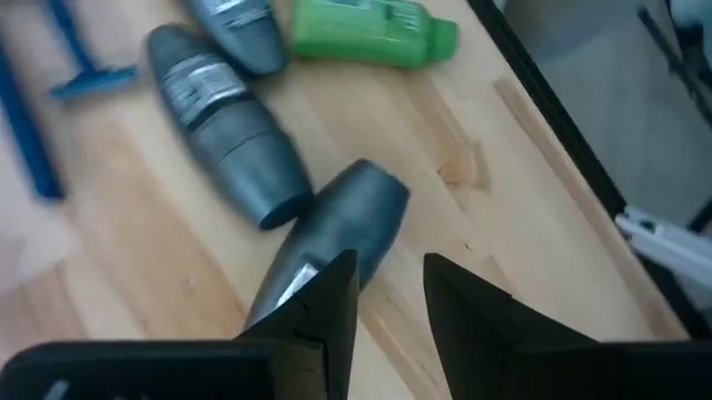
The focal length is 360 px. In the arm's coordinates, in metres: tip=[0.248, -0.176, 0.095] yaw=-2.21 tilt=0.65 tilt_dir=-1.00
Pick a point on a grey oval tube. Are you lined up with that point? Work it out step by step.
Grey oval tube: at (335, 235)
Going straight down, the gripper lands at: (339, 279)
Gap right in the image: about -0.009 m
Gap up in the image: about 0.017 m
Image right, in the arm's axes = (cos(yaw), sin(yaw)) = (cos(-2.21), sin(-2.21)) = (-0.597, -0.803)
Image up, in the arm's axes = (-sin(yaw), cos(yaw)) = (0.803, -0.597)
Move = gap right * image right + gap up * image up = -0.009 * (-0.597, -0.803) + 0.017 * (0.803, -0.597) = (0.019, -0.003) m
New position = tip + move = (0.248, -0.176) + (0.019, -0.003) = (0.267, -0.179) m
Length of the move = sqrt(0.019^2 + (-0.003)^2) = 0.019 m
Lined up (within 0.02 m)? 0.019 < 0.02, so yes
